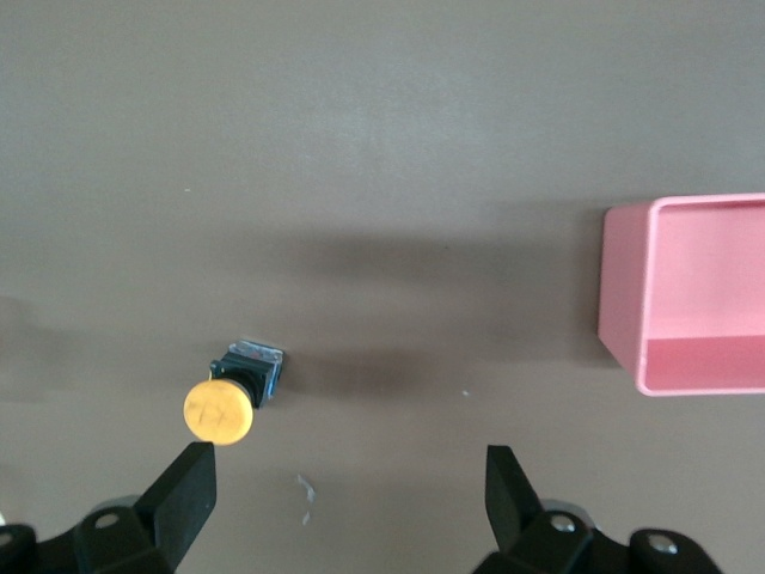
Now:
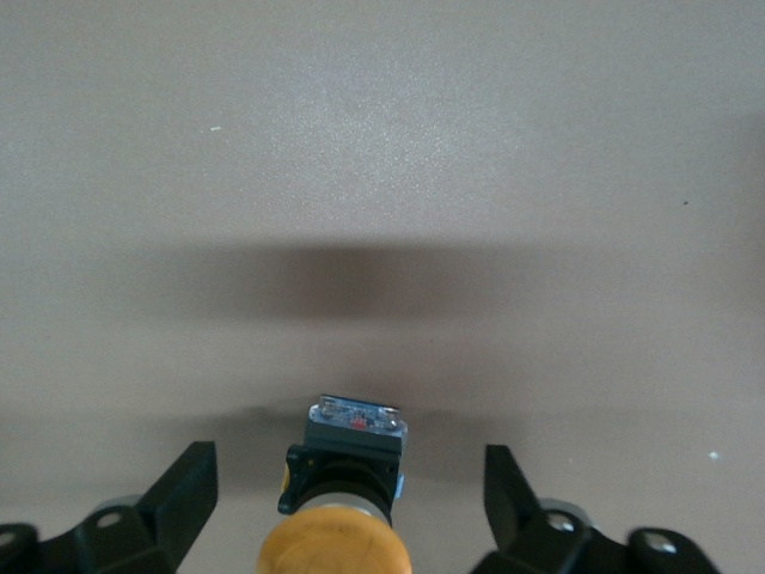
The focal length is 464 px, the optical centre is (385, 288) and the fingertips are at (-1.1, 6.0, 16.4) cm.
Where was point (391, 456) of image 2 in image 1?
[265, 371]
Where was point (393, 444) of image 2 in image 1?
[269, 366]
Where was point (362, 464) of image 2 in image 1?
[247, 372]
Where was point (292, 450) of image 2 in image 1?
[213, 362]
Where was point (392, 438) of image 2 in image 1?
[270, 364]
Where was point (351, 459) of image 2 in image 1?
[243, 370]
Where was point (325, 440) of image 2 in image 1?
[233, 361]
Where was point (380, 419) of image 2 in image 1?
[268, 354]
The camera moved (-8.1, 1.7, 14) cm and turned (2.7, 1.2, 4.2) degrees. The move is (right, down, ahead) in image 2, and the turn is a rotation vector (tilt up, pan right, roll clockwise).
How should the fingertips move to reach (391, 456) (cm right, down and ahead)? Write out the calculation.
In image 1: (265, 371)
Lens distortion: small
Without the rotation = (265, 371) rotated by (-2.7, -1.2, -4.2) degrees = (261, 403)
Shift in x = 261 − 391 = -130 px
Pixels from centre = 261 − 385 = -124 px
Depth = (focal length × move right − pixels from centre × move ahead) ÷ shift = (464 × (-8.1) − (-124) × 14) ÷ (-130) = (-3758.4 − (-1736)) ÷ (-130) = -2022.4 ÷ (-130) = 15.6 cm
Right of the camera = (x − centre x) × depth ÷ focal length = (391 − 385) × 15.6 ÷ 464 = 0.2 cm
Down from the camera = (y − centre y) × depth ÷ focal length = (456 − 288) × 15.6 ÷ 464 = 5.6 cm
Offset = (right, down, depth) − fingertips = (0.2, 5.6, 15.6) − (-1.1, 6.0, 16.4) = (1.3, -0.4, -0.8) cm
Is that point where the fingertips would close? yes
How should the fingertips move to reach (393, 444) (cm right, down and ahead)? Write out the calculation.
In image 1: (269, 366)
Lens distortion: small
Without the rotation = (269, 366) rotated by (-2.7, -1.2, -4.2) degrees = (264, 398)
Shift in x = 264 − 393 = -129 px
Pixels from centre = 264 − 385 = -121 px
Depth = (focal length × move right − pixels from centre × move ahead) ÷ shift = (464 × (-8.1) − (-121) × 14) ÷ (-129) = (-3758.4 − (-1694)) ÷ (-129) = -2064.4 ÷ (-129) = 16.0 cm
Right of the camera = (x − centre x) × depth ÷ focal length = (393 − 385) × 16.0 ÷ 464 = 0.3 cm
Down from the camera = (y − centre y) × depth ÷ focal length = (444 − 288) × 16.0 ÷ 464 = 5.4 cm
Offset = (right, down, depth) − fingertips = (0.3, 5.4, 16.0) − (-1.1, 6.0, 16.4) = (1.4, -0.6, -0.4) cm
Is that point where the fingertips would close? yes
